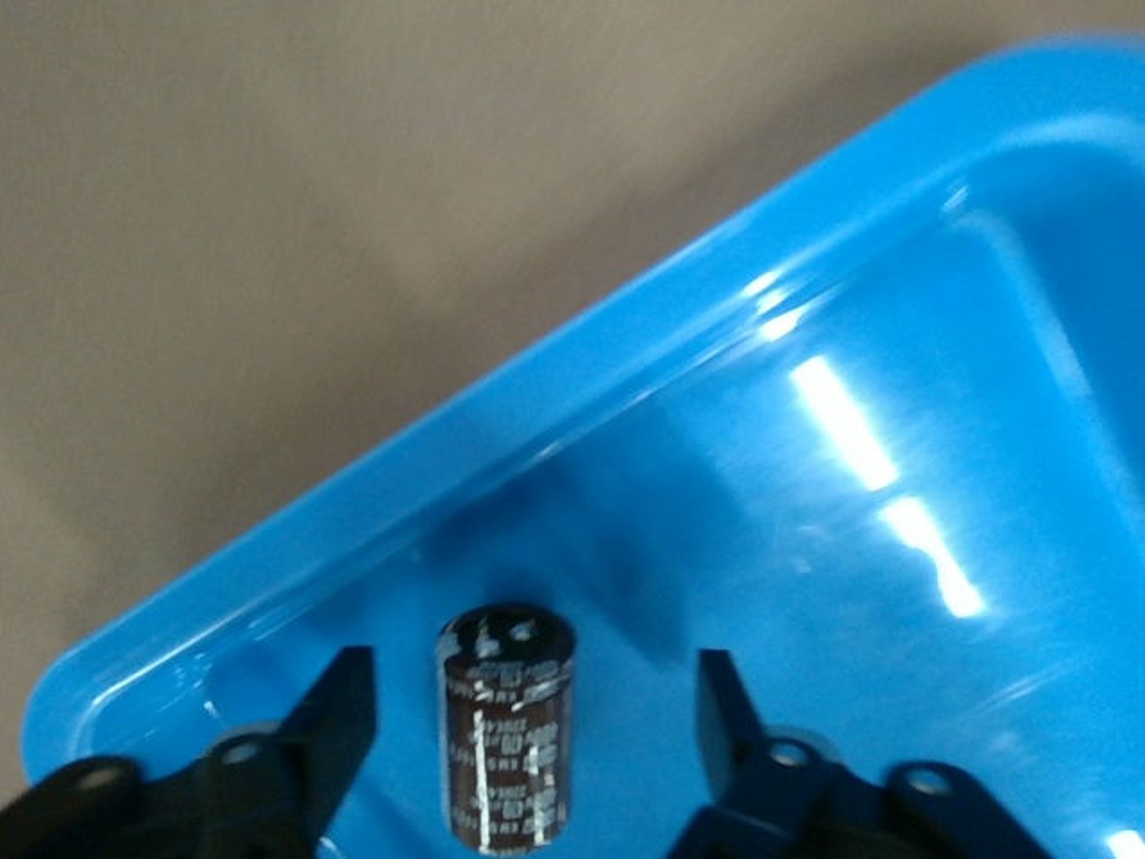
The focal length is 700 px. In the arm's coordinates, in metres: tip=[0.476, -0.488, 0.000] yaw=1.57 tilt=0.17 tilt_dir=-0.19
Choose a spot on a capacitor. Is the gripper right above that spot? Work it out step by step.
Capacitor: pixel (508, 723)
Spot straight below the gripper: (534, 699)
Gap right in the picture ~ -0.002 m
Gap up in the picture ~ 0.014 m, after correcting for the viewing angle (in raw pixels, the point is below the landing spot)
Picture right, in the arm's axes = (cos(yaw), sin(yaw)) = (cos(1.57), sin(1.57)) = (0.001, 1.000)
Picture up, in the arm's axes = (-sin(yaw), cos(yaw)) = (-1.000, 0.001)
Move = gap right * picture right + gap up * picture up = -0.002 * (0.001, 1.000) + 0.014 * (-1.000, 0.001) = (-0.014, -0.002) m
Goal = tip + move = (0.476, -0.488) + (-0.014, -0.002) = (0.462, -0.490) m
Length of the move = sqrt((-0.014)**2 + (-0.002)**2) = 0.014 m
Lined up (within 0.02 m)? 0.014 < 0.02, so yes
